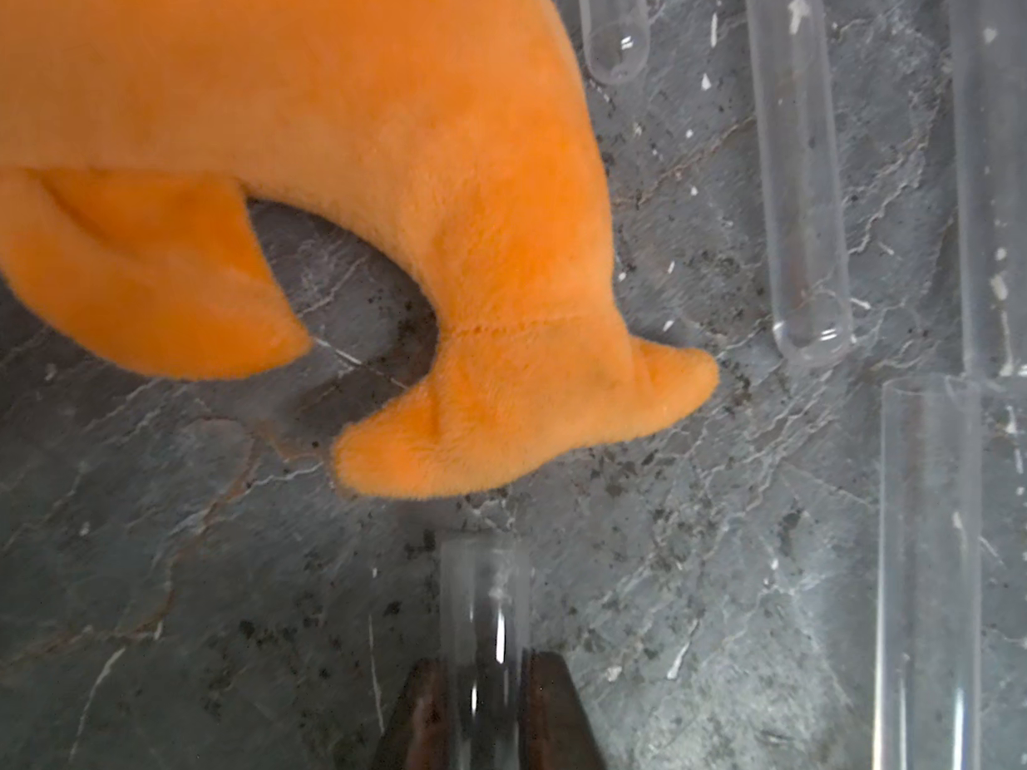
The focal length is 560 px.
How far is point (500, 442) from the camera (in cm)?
9.0
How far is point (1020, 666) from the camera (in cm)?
11.0
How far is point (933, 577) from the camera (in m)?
0.111
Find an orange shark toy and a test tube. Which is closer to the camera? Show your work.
Orange shark toy: pixel (142, 63), depth ≈ 6.6 cm
Test tube: pixel (930, 562), depth ≈ 11.2 cm
Depths: 6.6 < 11.2
Closer to the camera: orange shark toy
